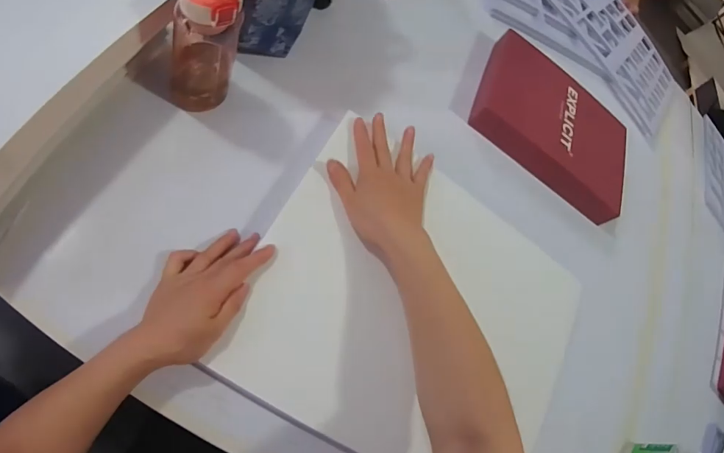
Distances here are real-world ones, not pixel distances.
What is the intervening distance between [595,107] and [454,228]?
0.431 m

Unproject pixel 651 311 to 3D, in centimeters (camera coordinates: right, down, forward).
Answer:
(51.4, 14.3, 67.0)

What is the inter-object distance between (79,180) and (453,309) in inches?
16.15

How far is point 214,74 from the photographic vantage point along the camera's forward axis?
483 mm

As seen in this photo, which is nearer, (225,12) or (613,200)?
(225,12)

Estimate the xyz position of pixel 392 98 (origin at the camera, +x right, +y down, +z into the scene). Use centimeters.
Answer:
(4.6, -18.4, 64.0)

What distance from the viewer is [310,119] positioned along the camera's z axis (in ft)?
1.904

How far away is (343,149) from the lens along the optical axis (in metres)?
0.535

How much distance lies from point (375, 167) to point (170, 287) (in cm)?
26.2

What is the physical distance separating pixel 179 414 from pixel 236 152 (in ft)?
1.007

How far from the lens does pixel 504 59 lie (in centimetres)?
68.9

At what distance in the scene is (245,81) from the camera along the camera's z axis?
567 mm

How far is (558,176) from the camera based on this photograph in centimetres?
66.8

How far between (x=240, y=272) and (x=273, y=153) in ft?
0.564

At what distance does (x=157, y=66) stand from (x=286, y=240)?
285 mm

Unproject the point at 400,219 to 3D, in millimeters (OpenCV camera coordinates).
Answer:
(39, -8, 464)

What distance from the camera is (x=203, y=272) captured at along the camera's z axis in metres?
0.429

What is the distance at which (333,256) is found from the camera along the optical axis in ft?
1.591

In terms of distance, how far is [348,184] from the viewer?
501 mm
